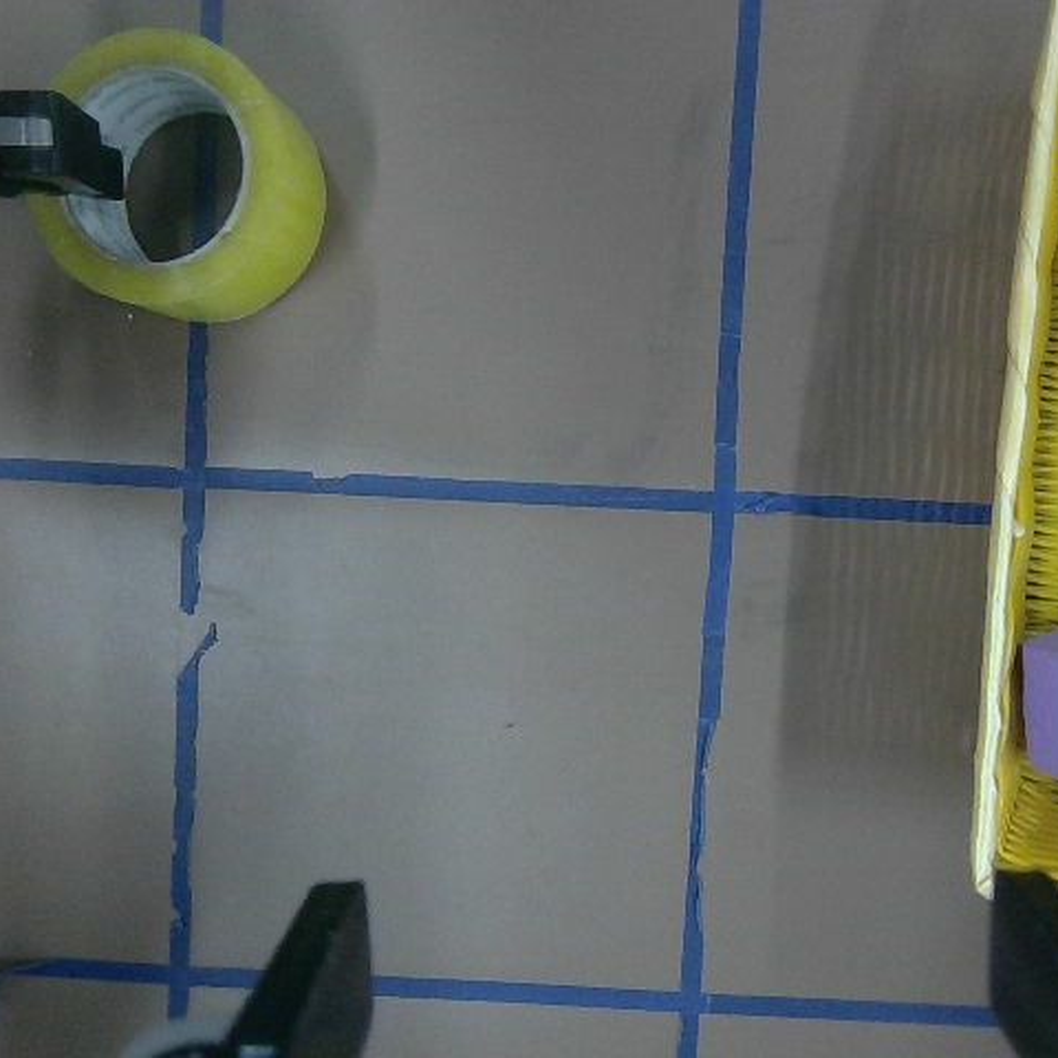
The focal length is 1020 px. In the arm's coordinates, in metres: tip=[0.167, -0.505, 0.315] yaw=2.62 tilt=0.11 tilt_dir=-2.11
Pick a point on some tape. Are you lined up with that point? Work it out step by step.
Tape: at (144, 78)
Spot straight below the gripper: (629, 661)
Offset right in the picture ≈ -0.195 m
Offset up in the picture ≈ 0.250 m
Picture right, in the arm's axes = (cos(yaw), sin(yaw)) = (cos(2.62), sin(2.62)) = (-0.867, 0.498)
Picture up, in the arm's axes = (-sin(yaw), cos(yaw)) = (-0.498, -0.867)
Move = offset right * picture right + offset up * picture up = -0.195 * (-0.867, 0.498) + 0.250 * (-0.498, -0.867) = (0.045, -0.314) m
New position = tip + move = (0.167, -0.505) + (0.045, -0.314) = (0.212, -0.819) m
Distance to move = sqrt(0.045^2 + (-0.314)^2) = 0.317 m
Lined up (within 0.02 m)? 0.317 >= 0.02, so no
